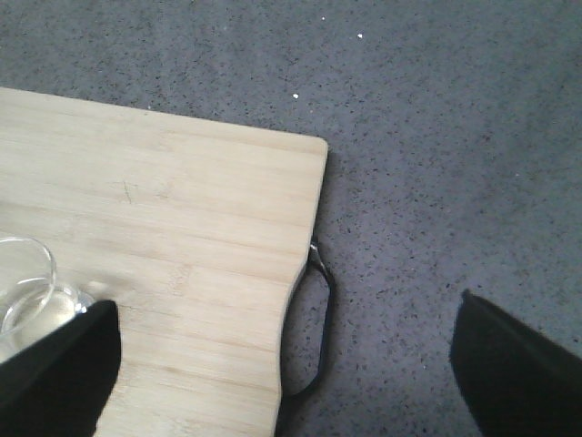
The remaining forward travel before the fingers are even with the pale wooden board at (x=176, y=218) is 16.5 cm.
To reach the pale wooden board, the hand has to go left.
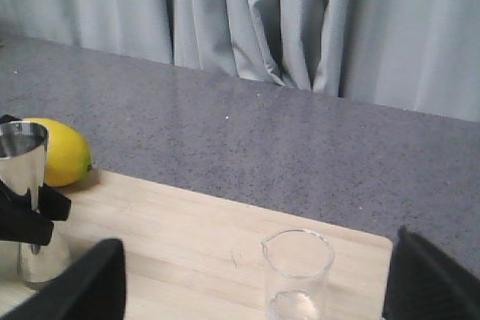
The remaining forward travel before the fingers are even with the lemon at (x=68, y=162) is 32.5 cm.
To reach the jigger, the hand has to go left.
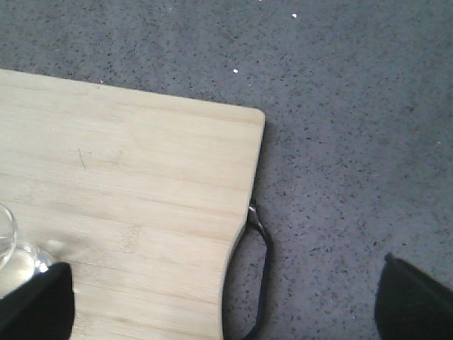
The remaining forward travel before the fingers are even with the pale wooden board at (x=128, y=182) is 16.6 cm.
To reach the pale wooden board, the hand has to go left.
